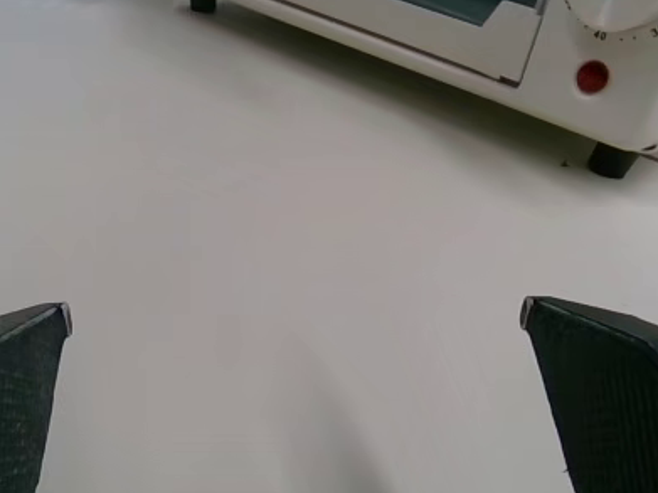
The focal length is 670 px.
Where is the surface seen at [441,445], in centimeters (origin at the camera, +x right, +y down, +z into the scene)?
(2.6, 4.7, 15.6)

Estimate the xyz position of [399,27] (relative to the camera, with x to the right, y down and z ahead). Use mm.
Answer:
(34, -108, 339)

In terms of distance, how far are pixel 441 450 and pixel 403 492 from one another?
0.054 ft

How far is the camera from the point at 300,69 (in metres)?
0.381

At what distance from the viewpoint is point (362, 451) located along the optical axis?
5.98 inches

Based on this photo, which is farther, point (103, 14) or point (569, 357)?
point (103, 14)

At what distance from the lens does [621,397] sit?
0.259 ft

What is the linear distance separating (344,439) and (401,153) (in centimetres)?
18.5

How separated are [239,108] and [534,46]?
135 millimetres

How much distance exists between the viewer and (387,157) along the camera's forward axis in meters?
0.309

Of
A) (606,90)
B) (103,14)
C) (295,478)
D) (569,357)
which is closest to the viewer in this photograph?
(569,357)

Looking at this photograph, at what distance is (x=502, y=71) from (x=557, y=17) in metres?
0.031

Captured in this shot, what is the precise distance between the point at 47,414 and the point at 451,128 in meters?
0.286

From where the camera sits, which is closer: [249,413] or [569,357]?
[569,357]

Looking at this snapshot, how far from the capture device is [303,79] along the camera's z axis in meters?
0.370

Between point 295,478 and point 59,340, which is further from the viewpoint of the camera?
point 295,478

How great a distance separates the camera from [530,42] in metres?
0.300

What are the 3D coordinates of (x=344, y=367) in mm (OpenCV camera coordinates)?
(4, 32, 176)

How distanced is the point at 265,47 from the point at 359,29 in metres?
0.071

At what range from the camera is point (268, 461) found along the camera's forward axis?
0.146 meters

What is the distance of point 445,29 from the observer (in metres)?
0.324

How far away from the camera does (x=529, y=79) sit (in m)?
0.303

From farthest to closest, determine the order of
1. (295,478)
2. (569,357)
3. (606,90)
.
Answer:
(606,90) → (295,478) → (569,357)
